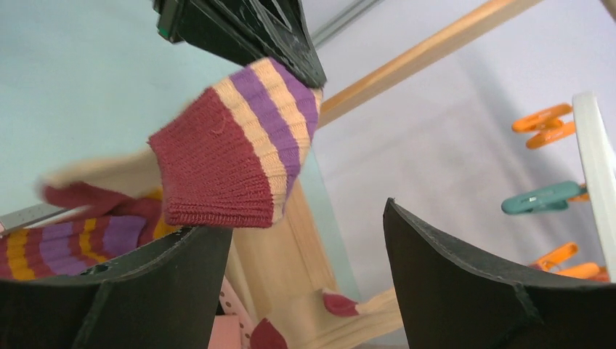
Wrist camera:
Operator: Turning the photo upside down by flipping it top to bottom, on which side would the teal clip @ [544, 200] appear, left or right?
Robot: Right
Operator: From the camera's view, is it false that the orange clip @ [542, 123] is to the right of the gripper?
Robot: No
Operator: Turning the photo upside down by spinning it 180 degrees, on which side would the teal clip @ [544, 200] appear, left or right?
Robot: Left
